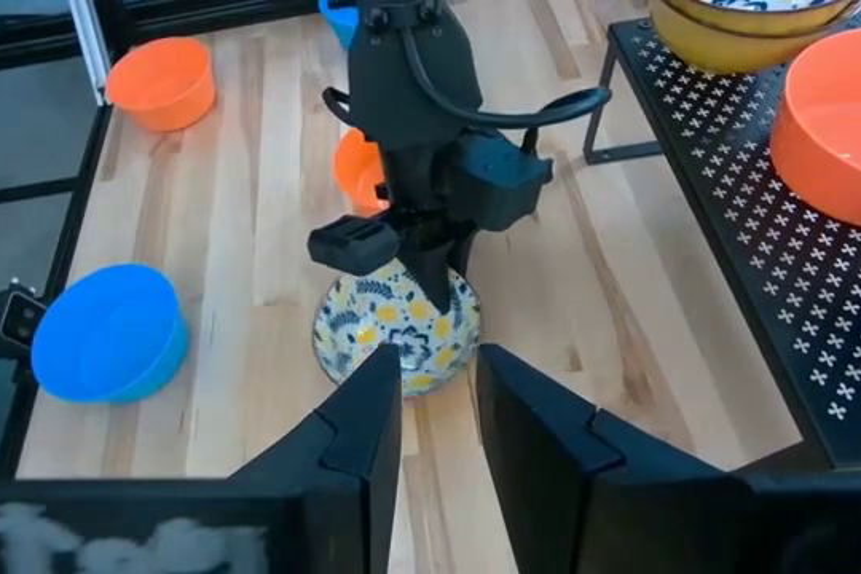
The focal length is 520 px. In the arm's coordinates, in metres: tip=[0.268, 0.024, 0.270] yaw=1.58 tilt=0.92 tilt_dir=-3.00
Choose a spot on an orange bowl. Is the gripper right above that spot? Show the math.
Orange bowl: pixel (844, 121)
Spot straight below the gripper: (488, 531)
Offset right in the picture ~ 0.230 m
Offset up in the picture ~ 0.200 m
Picture right, in the arm's axes = (cos(yaw), sin(yaw)) = (cos(1.58), sin(1.58)) = (-0.009, 1.000)
Picture up, in the arm's axes = (-sin(yaw), cos(yaw)) = (-1.000, -0.009)
Move = offset right * picture right + offset up * picture up = 0.230 * (-0.009, 1.000) + 0.200 * (-1.000, -0.009) = (-0.202, 0.228) m
New position = tip + move = (0.268, 0.024) + (-0.202, 0.228) = (0.066, 0.252) m
Distance to move = sqrt((-0.202)**2 + 0.228**2) = 0.305 m
Lined up (within 0.02 m)? 0.305 >= 0.02, so no
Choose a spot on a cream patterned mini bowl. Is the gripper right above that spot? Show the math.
Cream patterned mini bowl: pixel (377, 310)
Spot straight below the gripper: (488, 531)
Offset right in the picture ~ -0.071 m
Offset up in the picture ~ 0.154 m
Picture right, in the arm's axes = (cos(yaw), sin(yaw)) = (cos(1.58), sin(1.58)) = (-0.009, 1.000)
Picture up, in the arm's axes = (-sin(yaw), cos(yaw)) = (-1.000, -0.009)
Move = offset right * picture right + offset up * picture up = -0.071 * (-0.009, 1.000) + 0.154 * (-1.000, -0.009) = (-0.153, -0.072) m
New position = tip + move = (0.268, 0.024) + (-0.153, -0.072) = (0.115, -0.048) m
Distance to move = sqrt((-0.153)**2 + (-0.072)**2) = 0.169 m
Lined up (within 0.02 m)? 0.169 >= 0.02, so no
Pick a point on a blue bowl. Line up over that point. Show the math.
Blue bowl: pixel (110, 335)
Spot straight below the gripper: (488, 531)
Offset right in the picture ~ -0.312 m
Offset up in the picture ~ 0.158 m
Picture right, in the arm's axes = (cos(yaw), sin(yaw)) = (cos(1.58), sin(1.58)) = (-0.009, 1.000)
Picture up, in the arm's axes = (-sin(yaw), cos(yaw)) = (-1.000, -0.009)
Move = offset right * picture right + offset up * picture up = -0.312 * (-0.009, 1.000) + 0.158 * (-1.000, -0.009) = (-0.155, -0.313) m
New position = tip + move = (0.268, 0.024) + (-0.155, -0.313) = (0.113, -0.289) m
Distance to move = sqrt((-0.155)**2 + (-0.313)**2) = 0.349 m
Lined up before the move (within 0.02 m)? 0.349 >= 0.02, so no
